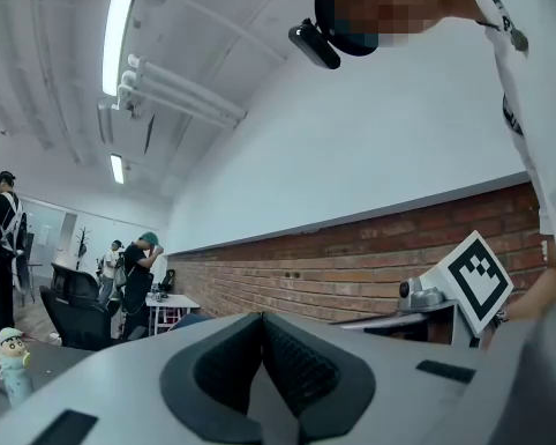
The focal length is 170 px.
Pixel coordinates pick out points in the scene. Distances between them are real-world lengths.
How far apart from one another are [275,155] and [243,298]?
109.1 centimetres

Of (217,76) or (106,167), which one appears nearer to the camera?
(217,76)

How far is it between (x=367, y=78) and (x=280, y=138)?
0.648 metres

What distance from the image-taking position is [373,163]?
64.4 cm

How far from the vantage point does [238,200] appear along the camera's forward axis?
4.627ft

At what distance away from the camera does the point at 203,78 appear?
1.652m

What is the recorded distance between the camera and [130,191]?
3.926 metres

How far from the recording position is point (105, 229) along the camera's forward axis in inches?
132.28

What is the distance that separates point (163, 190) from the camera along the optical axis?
423.4 centimetres

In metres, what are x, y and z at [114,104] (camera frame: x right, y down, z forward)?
(-1.857, -1.410, 1.312)

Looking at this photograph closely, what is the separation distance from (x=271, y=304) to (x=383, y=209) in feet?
2.780

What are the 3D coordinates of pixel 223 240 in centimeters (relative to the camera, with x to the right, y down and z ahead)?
(-47.0, 15.9, 145.7)

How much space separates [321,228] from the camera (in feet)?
3.049

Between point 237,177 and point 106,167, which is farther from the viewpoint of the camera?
point 106,167

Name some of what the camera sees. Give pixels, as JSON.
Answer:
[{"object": "small figurine", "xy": [10, 361]}]

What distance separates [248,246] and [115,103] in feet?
7.546

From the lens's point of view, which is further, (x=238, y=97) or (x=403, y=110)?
(x=238, y=97)

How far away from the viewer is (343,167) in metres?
0.747
